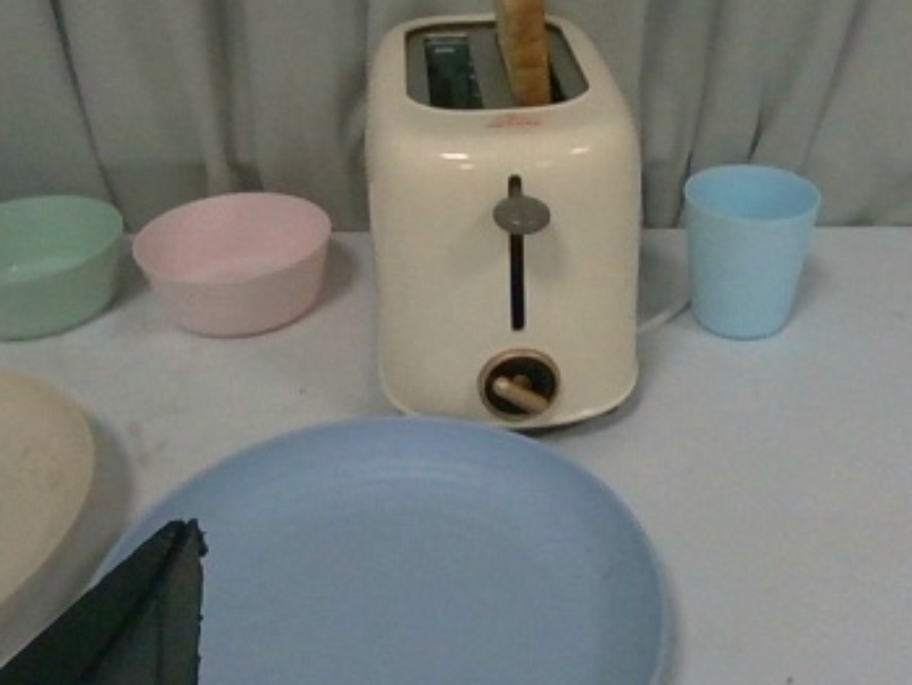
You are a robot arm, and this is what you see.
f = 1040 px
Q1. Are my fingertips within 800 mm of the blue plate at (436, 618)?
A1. yes

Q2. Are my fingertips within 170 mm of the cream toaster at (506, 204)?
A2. no

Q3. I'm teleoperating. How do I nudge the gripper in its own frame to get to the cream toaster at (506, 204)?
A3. 6 mm left / 124 mm down / 337 mm forward

